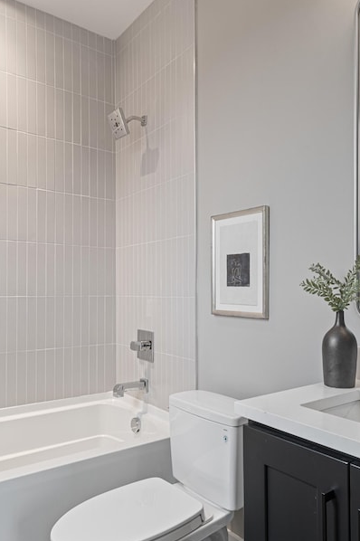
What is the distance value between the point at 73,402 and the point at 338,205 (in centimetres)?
192

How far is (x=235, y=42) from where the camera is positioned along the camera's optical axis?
1896 millimetres

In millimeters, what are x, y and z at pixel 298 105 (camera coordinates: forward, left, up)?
(1576, -429, 591)

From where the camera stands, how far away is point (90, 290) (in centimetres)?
274

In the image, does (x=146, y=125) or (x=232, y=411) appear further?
(x=146, y=125)

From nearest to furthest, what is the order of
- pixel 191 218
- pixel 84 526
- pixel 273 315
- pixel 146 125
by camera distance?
1. pixel 84 526
2. pixel 273 315
3. pixel 191 218
4. pixel 146 125

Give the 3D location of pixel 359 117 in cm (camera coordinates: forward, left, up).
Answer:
(134, -56, 47)

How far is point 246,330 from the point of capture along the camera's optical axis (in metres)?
1.77

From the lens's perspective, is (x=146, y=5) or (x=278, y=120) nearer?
(x=278, y=120)

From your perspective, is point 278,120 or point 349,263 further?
point 278,120

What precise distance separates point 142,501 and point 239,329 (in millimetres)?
751

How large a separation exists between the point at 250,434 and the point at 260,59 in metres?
1.43

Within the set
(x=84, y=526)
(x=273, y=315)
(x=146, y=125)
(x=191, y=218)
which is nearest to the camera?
(x=84, y=526)

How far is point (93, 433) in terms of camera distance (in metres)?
2.55

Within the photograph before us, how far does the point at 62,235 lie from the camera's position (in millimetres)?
2659

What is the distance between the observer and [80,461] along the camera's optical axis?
177 cm

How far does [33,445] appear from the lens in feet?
7.74

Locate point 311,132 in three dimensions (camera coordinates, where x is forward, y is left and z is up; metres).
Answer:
(1.51, -0.46, 0.48)

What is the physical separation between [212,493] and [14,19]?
261 cm

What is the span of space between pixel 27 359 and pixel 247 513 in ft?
5.63

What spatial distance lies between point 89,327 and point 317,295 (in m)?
1.66

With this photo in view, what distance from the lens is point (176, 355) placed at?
218 cm

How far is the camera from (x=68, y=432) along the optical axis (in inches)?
97.4
